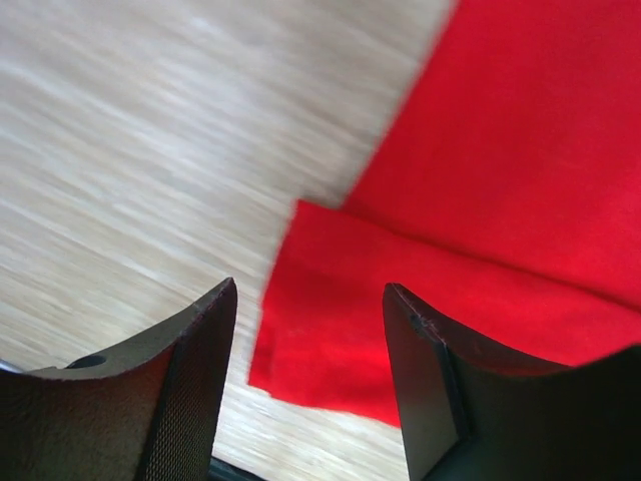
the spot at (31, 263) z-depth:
0.199 metres
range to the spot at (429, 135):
0.155 metres
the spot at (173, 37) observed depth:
0.152 metres
